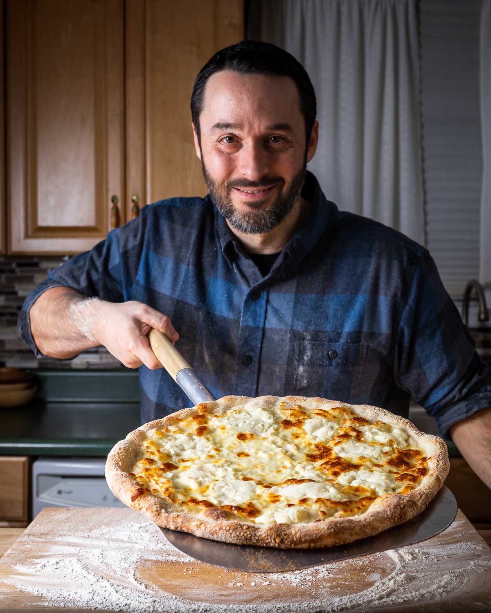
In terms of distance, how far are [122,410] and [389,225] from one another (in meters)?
1.57

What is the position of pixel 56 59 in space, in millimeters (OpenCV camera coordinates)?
(-778, -1020, 2533)

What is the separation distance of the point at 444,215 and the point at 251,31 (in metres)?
1.34

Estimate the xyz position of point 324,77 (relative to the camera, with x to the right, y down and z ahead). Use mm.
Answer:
(384, -1119, 2998)

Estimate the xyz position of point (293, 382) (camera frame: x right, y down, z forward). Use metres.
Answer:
(0.13, 0.21, 1.68)

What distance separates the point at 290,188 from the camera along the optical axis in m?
1.60

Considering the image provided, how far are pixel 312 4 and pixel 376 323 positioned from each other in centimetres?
203

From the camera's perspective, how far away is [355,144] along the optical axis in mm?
3035

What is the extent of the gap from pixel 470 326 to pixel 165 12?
2.02 m

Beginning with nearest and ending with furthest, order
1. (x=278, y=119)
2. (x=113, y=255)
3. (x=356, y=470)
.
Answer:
(x=356, y=470) → (x=278, y=119) → (x=113, y=255)

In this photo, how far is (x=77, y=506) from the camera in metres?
2.21

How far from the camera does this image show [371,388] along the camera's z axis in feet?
5.53

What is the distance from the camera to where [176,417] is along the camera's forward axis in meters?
1.30

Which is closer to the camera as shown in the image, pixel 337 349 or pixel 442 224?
pixel 337 349

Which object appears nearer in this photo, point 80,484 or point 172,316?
point 172,316

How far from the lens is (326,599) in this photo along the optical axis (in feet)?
3.52

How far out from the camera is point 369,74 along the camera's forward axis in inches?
119

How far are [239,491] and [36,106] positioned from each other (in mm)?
2091

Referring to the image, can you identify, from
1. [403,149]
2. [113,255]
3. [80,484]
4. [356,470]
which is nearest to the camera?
[356,470]

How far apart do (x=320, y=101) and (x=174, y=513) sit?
2489 mm

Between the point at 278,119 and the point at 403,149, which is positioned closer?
the point at 278,119

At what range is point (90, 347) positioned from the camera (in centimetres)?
167

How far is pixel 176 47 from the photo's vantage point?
8.19 ft
